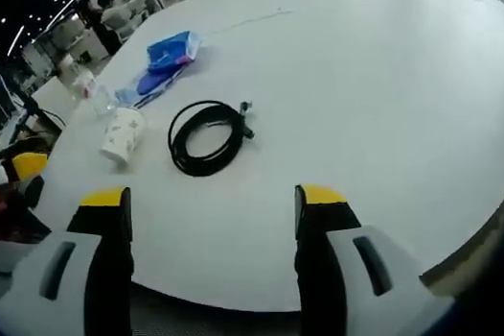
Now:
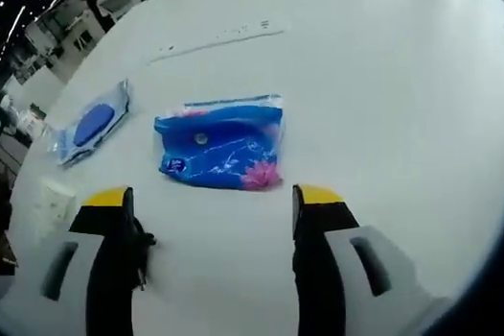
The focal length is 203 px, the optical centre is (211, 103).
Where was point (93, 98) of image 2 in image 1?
[144, 69]
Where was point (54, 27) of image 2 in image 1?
[50, 49]
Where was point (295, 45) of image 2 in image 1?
[302, 15]
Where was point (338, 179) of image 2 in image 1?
[345, 59]
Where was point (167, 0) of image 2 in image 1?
[188, 5]
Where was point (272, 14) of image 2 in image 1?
[283, 3]
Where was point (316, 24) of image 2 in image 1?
[313, 5]
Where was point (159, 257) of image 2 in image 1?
[253, 123]
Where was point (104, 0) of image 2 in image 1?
[106, 19]
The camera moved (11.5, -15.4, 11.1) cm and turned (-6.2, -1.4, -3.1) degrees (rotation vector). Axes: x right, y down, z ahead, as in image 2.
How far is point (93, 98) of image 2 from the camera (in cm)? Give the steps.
In image 1: (144, 69)
Lens distortion: too large to triangulate
Depth: about 42.9 cm
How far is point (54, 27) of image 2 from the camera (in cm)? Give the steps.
In image 1: (50, 49)
Lens distortion: too large to triangulate
Depth: about 383.8 cm
